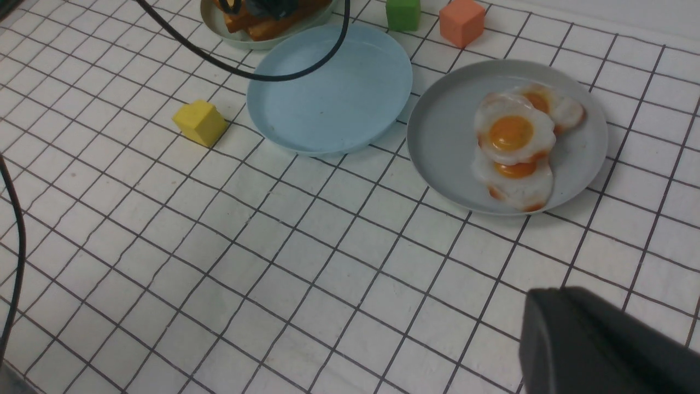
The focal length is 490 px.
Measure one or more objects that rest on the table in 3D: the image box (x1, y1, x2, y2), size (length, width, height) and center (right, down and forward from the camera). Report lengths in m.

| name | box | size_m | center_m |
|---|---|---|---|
| yellow block | [172, 100, 228, 147] | [0.039, 0.037, 0.035] | [-0.166, -0.080, 0.560] |

